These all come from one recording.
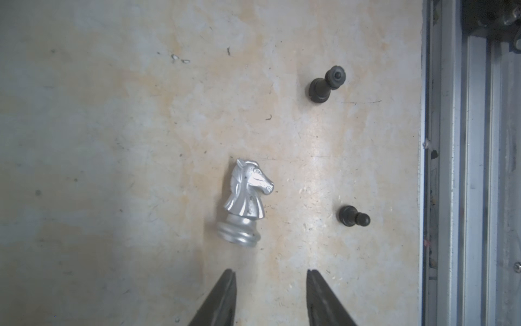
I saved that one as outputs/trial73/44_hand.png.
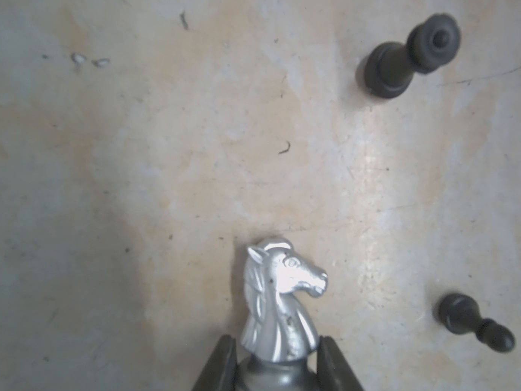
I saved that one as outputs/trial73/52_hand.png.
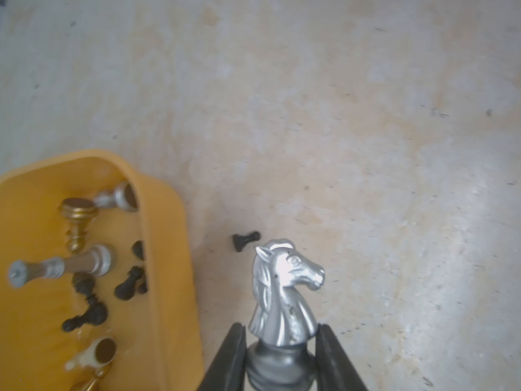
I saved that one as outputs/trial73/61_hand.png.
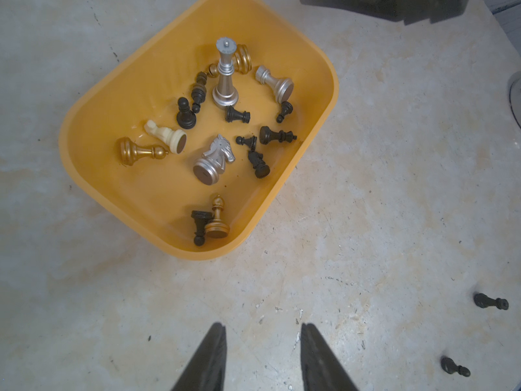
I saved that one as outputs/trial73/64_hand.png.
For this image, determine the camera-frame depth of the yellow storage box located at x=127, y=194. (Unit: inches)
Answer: 8.4 inches
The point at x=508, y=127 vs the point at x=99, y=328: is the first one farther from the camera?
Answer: Yep
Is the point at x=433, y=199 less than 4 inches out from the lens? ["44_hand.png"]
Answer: Nope
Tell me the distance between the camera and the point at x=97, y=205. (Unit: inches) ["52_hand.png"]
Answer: 3.5 inches
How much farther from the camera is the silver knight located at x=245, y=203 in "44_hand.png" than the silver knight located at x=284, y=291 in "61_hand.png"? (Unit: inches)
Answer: 1.3 inches
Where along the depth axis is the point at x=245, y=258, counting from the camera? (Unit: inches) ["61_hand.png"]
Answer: 7.6 inches
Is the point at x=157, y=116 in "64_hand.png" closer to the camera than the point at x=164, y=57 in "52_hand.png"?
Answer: Nope
